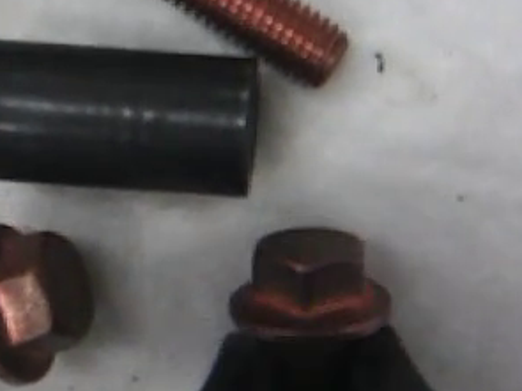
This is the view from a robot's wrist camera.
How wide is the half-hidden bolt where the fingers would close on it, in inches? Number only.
0.6
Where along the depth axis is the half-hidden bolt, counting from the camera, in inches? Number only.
4.0
